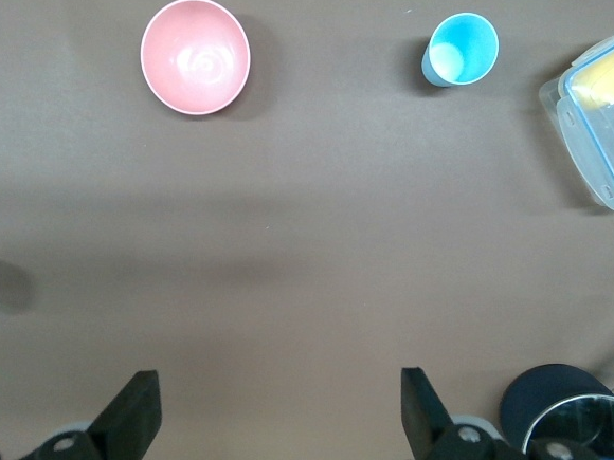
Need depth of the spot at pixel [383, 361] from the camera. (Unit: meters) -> ~0.610 m
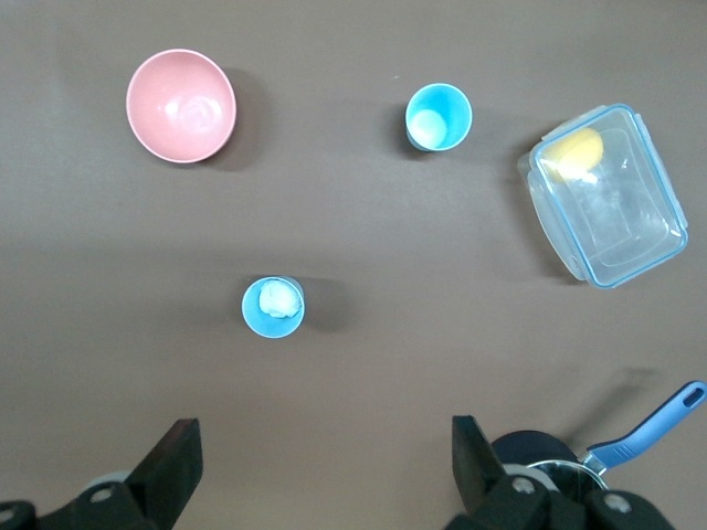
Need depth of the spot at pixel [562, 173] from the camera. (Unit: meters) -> ~0.520 m
